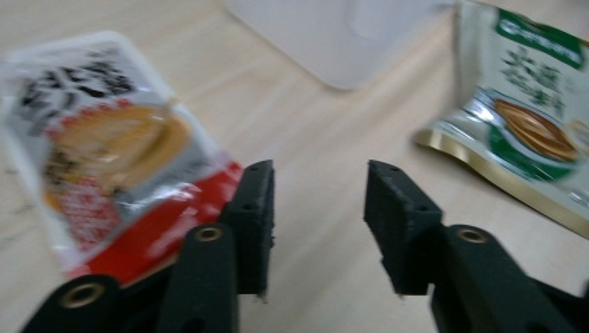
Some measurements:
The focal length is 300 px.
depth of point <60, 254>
Depth: 14.8 cm.
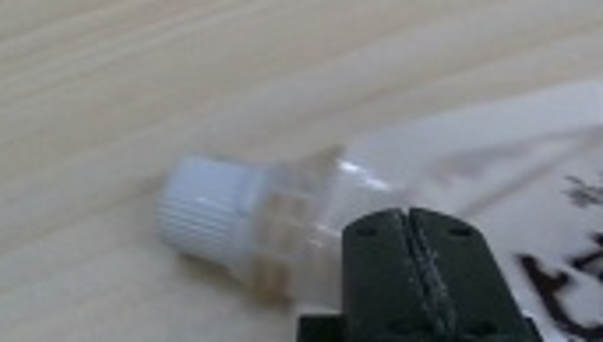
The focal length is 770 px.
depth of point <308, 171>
Depth: 14.4 cm.
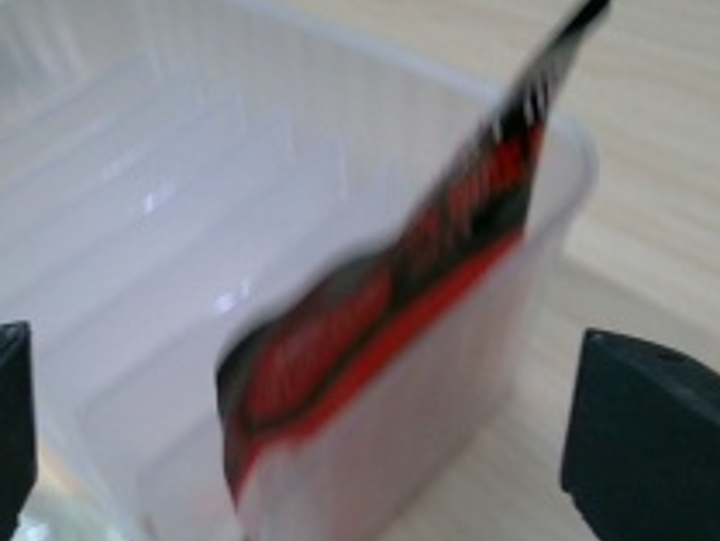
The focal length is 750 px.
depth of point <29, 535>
Depth: 21.1 cm.
